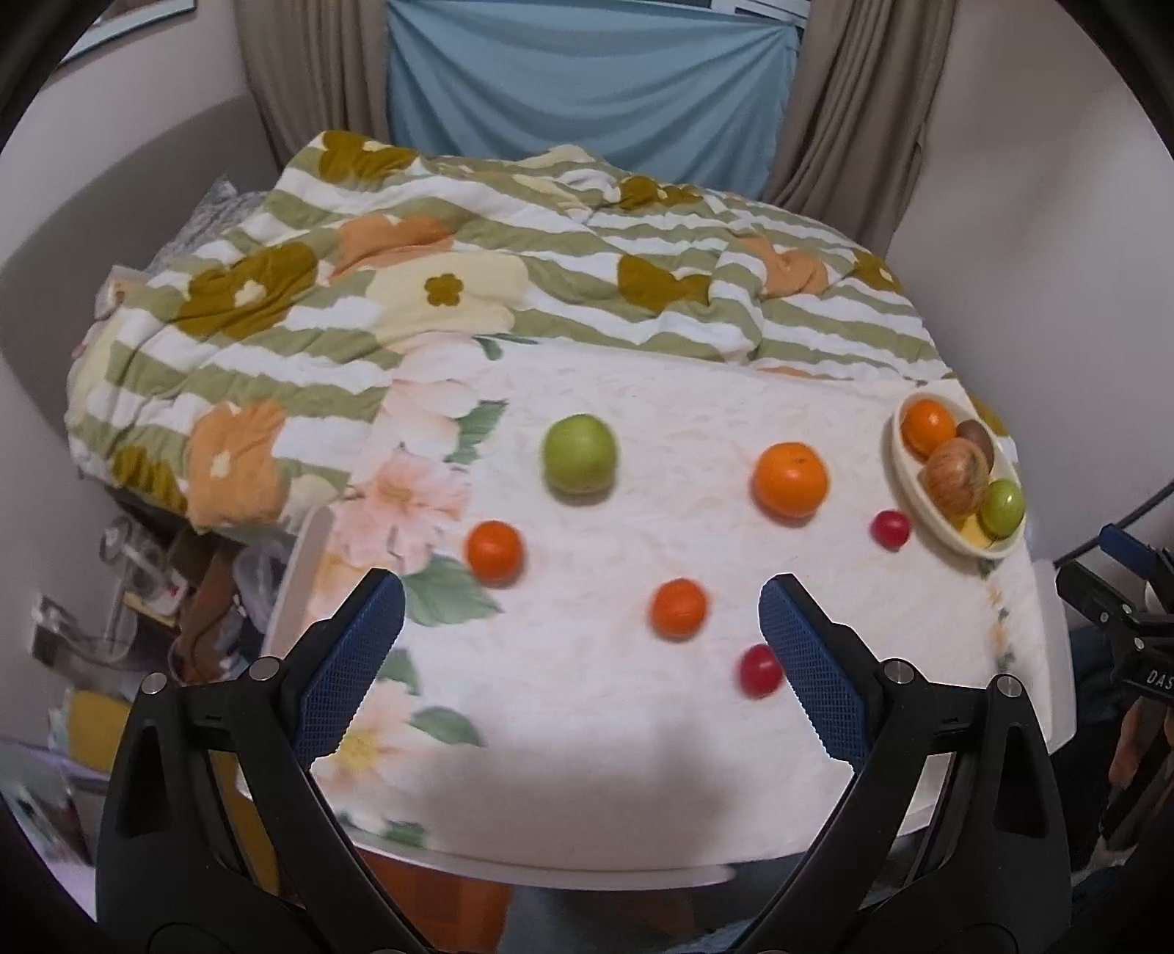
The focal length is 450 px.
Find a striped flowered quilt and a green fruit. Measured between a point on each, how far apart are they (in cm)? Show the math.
Striped flowered quilt: at (230, 392), depth ≈ 57.6 cm
Green fruit: at (580, 455), depth ≈ 28.6 cm
Offset across the image ≈ 59.4 cm
Depth offset = 57.6 - 28.6 = 29.0 cm
Straight-line distance = √(offset across the image² + depth offset²) = √(59.4² + 29.0²) = 66.1 cm
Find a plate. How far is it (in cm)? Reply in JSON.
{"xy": [907, 465], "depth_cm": 31.8}
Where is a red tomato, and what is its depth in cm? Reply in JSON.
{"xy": [760, 674], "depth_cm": 22.9}
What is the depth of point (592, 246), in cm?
79.2
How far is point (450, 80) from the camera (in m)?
1.058
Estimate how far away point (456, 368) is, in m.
0.381
